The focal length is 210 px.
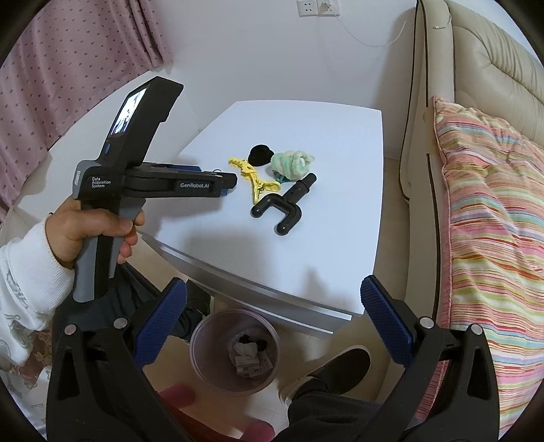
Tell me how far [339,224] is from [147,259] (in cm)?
92.7

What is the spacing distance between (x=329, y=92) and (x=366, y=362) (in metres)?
1.067

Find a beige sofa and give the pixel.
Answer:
[490,68]

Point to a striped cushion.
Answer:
(493, 218)

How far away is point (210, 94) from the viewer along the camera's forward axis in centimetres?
106.6

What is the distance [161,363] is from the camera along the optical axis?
1.780ft

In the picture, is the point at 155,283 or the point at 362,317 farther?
the point at 155,283

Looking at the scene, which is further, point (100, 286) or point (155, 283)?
point (155, 283)

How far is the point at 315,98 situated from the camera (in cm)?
87.5

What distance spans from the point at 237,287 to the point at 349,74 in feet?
3.053

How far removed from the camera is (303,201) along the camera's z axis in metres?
0.237

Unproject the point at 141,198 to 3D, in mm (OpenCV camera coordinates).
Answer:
(-105, -18, 144)

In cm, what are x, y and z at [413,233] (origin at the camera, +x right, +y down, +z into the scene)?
(44.2, 4.1, 54.6)

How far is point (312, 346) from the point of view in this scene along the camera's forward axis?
1.769 feet

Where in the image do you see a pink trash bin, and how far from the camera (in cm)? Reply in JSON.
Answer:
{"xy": [235, 350], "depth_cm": 52.1}

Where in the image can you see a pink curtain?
(68, 61)

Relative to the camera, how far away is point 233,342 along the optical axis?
544 millimetres

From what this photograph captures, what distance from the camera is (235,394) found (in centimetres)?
32.1

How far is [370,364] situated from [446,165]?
571 mm

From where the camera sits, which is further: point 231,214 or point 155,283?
point 155,283

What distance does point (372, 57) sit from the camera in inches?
23.36
